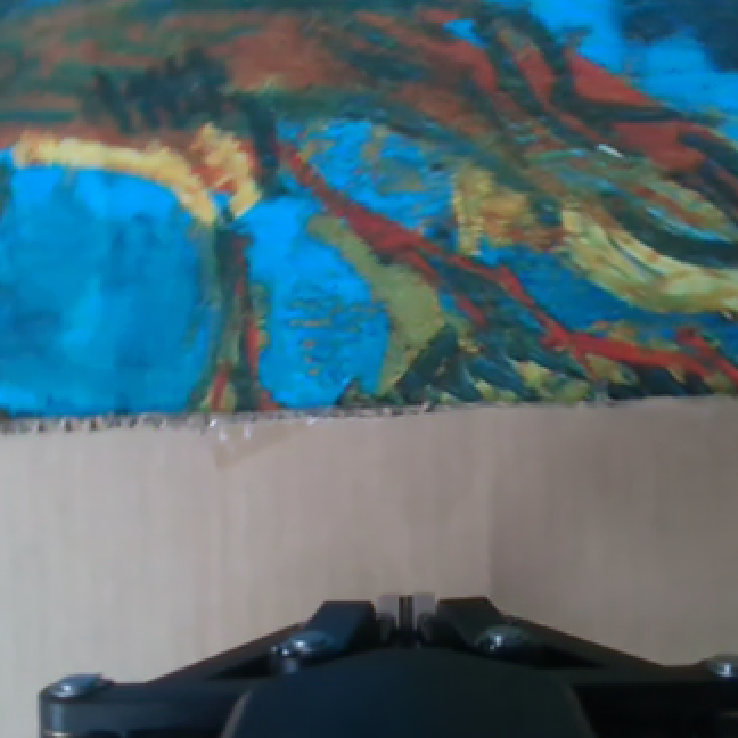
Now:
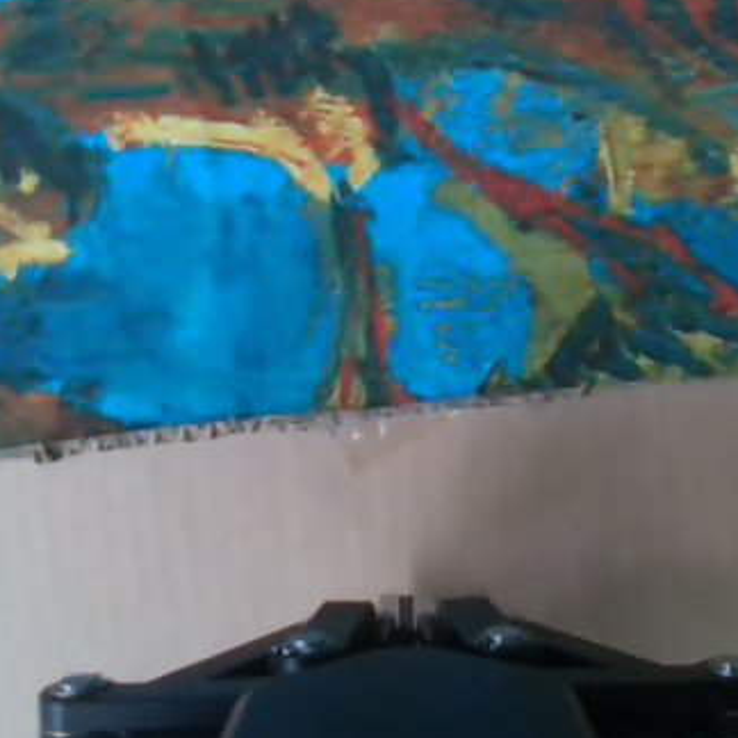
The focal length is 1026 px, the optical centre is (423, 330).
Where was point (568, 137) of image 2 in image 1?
[426, 185]
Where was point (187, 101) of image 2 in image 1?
[90, 128]
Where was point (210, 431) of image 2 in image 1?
[90, 424]
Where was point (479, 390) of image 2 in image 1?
[336, 402]
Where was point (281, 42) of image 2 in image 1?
[176, 83]
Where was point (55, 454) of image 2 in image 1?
out of view
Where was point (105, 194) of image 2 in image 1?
[8, 205]
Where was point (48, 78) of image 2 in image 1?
out of view
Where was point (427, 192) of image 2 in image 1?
[300, 223]
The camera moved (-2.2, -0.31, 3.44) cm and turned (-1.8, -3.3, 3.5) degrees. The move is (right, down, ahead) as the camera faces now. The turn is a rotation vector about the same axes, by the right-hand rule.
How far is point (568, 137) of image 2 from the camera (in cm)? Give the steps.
Same point in image 1: (426, 185)
Lens distortion: small
Without the rotation = (426, 185) rotated by (1.8, 3.3, -3.5) degrees = (475, 150)
Disparity in x = 475 - 568 = -93 px
Pixels from centre = 475 - 423 = 52 px
Depth = (focal length · move right - pixels from centre · move ahead) / disparity = (1026 · (-2.2) - 52 · 3.44) / (-93) = (-2257.2 - 178.88) / (-93) = -2436.08 / (-93) = 26.2 cm
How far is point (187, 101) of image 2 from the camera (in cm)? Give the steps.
Same point in image 1: (90, 128)
Lens distortion: small
Without the rotation = (90, 128) rotated by (1.8, 3.3, -3.5) degrees = (140, 117)
Disparity in x = 140 - 187 = -47 px
Pixels from centre = 140 - 423 = -283 px
Depth = (focal length · move right - pixels from centre · move ahead) / disparity = (1026 · (-2.2) - (-283) · 3.44) / (-47) = (-2257.2 - (-973.52)) / (-47) = -1283.68 / (-47) = 27.3 cm
